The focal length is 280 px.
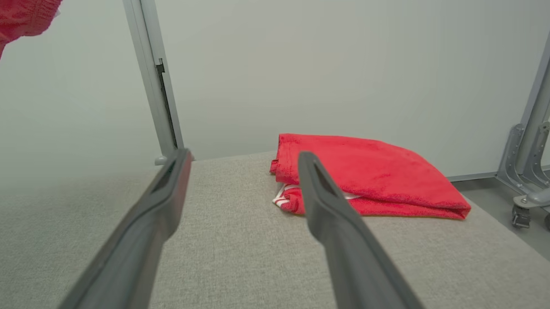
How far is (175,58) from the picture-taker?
2.031ft

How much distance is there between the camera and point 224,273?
0.805ft

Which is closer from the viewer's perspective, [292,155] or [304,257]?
[304,257]

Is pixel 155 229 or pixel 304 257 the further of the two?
pixel 304 257

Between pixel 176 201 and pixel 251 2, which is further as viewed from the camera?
pixel 251 2

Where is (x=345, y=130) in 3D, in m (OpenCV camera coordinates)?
(0.192, -0.068, 0.775)

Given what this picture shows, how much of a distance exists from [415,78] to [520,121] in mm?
387

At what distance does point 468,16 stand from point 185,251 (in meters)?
0.81

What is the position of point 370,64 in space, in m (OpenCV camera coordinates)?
(0.237, -0.226, 0.699)

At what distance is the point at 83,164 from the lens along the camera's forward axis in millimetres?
696

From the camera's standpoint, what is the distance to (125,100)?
64.0cm

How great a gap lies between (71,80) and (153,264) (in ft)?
2.39

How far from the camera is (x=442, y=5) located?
2.151 ft

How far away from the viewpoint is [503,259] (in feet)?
0.88

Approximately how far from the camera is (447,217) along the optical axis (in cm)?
31.7

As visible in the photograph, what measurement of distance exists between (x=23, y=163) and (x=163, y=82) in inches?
18.05

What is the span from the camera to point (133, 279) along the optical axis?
0.06 m

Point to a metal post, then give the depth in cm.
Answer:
(150, 57), 61.1 cm
